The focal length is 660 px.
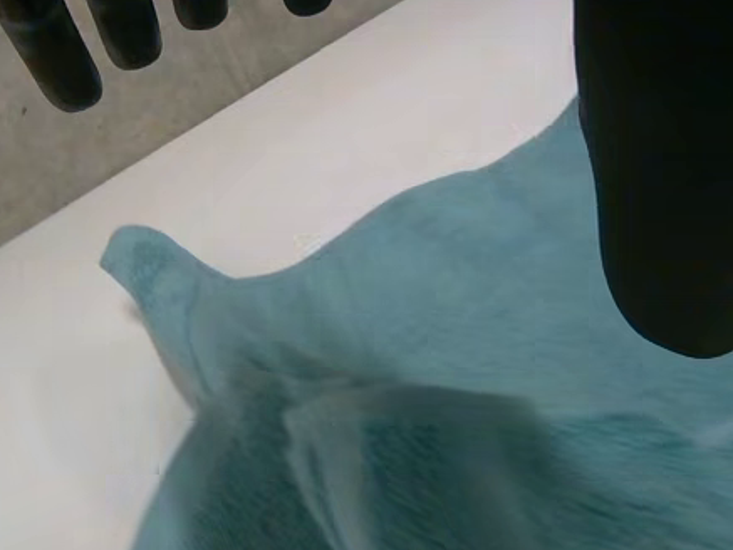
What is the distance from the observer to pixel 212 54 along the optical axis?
2.206 feet

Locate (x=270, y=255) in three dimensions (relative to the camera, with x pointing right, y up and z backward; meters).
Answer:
(-0.066, 0.013, -0.450)

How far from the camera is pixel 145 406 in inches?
14.66

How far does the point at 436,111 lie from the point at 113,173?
13.90 inches

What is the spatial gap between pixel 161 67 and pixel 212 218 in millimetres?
230

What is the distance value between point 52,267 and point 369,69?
346 mm

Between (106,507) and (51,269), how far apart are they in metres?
0.305

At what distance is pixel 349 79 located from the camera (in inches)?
24.72

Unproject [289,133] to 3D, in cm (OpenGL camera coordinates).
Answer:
(-7.0, 12.8, -58.6)

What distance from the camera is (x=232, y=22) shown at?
668mm

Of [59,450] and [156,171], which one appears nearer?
[59,450]

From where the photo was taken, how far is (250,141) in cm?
60.5

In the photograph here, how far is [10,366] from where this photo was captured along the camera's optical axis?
45.9 cm

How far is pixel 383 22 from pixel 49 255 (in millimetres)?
426

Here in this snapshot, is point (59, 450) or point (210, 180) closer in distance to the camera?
point (59, 450)

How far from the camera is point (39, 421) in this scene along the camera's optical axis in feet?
1.298

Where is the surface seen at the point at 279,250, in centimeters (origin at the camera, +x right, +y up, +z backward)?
(-6.0, 1.7, -44.9)

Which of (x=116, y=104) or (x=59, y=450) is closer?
(x=59, y=450)

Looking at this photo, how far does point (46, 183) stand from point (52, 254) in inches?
3.94

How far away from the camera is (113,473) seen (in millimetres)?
340

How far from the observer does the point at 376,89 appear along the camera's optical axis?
58.5 cm
